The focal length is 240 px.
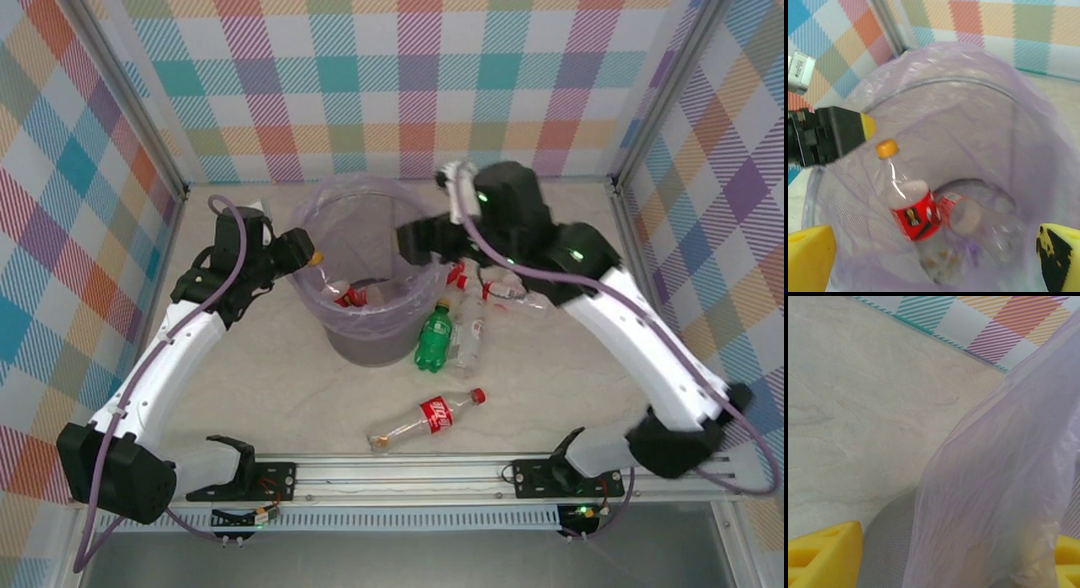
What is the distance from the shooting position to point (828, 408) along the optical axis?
338 mm

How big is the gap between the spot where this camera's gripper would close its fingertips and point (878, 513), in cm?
25.0

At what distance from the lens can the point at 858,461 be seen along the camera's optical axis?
1.098 feet

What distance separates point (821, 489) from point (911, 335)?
13.10 inches

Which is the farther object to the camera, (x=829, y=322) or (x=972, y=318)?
(x=972, y=318)

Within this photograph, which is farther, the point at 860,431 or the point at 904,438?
the point at 904,438

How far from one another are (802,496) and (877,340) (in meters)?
0.289

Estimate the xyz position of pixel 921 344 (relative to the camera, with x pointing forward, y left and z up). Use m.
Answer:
(0.471, 0.025, 0.192)

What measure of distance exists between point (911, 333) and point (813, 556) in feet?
1.546

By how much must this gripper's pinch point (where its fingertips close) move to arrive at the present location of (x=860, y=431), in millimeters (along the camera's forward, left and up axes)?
(258, 106, 50)

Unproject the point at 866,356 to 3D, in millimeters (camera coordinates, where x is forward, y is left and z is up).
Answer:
(399, 115, 144)

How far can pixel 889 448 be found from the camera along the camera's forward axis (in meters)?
0.364

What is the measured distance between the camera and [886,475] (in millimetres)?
348

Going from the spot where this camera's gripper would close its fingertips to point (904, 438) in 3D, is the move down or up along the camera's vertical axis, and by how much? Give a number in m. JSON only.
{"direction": "up", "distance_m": 0.042}

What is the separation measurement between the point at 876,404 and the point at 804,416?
107 millimetres

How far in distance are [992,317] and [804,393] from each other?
0.378 metres

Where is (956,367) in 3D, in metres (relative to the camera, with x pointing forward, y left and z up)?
(0.497, -0.046, 0.155)

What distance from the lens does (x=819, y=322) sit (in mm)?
376

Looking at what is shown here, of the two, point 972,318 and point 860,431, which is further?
point 972,318

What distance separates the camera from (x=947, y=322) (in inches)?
19.35

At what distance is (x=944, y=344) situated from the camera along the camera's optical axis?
0.508 m

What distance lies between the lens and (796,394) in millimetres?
322

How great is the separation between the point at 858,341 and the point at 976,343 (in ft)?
0.873

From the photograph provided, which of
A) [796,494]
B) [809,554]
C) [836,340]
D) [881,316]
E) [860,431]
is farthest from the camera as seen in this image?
[881,316]

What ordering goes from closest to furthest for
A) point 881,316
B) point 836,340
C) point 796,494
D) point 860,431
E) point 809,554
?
point 809,554 → point 796,494 → point 860,431 → point 836,340 → point 881,316

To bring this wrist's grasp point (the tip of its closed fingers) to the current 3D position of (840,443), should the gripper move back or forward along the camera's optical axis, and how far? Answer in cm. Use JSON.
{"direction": "forward", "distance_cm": 23.7}

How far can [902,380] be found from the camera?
16.47 inches
